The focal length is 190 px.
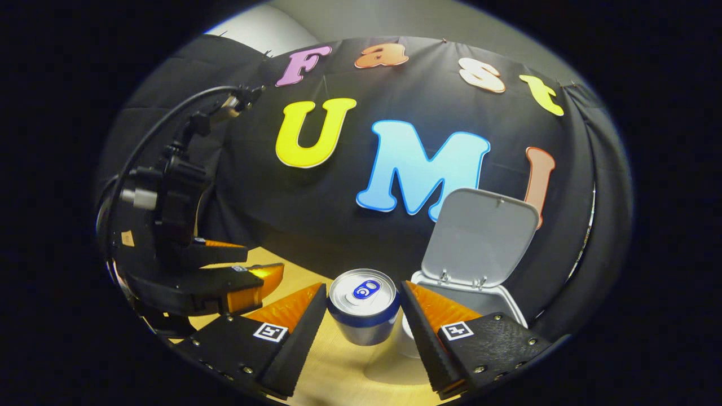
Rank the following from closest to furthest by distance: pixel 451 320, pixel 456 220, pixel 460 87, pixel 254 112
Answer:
pixel 451 320
pixel 456 220
pixel 460 87
pixel 254 112

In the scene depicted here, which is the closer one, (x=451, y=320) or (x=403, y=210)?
(x=451, y=320)

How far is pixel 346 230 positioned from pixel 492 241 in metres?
0.39

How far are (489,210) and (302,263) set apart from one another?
1.920ft

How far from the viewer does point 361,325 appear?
0.356 ft

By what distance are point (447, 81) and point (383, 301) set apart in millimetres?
676

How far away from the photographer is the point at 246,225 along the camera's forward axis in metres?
0.62

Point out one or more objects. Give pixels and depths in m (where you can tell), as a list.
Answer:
- white plastic desktop garbage bin [510, 312]
- pale wooden desk [350, 372]
- black cloth wall [338, 197]: 0.511 m

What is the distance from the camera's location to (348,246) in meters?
0.52

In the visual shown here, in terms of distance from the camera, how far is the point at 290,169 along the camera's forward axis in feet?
1.78

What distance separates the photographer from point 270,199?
1.894 ft

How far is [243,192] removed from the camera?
0.60 m

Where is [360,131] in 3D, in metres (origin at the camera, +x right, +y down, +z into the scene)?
(-0.007, -0.248, 0.480)

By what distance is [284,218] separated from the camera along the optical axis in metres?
0.57

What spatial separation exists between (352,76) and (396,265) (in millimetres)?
737

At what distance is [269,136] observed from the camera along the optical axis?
521mm

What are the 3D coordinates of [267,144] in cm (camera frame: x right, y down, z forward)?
(-33.4, -25.1, 53.0)

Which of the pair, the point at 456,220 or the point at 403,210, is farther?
the point at 403,210
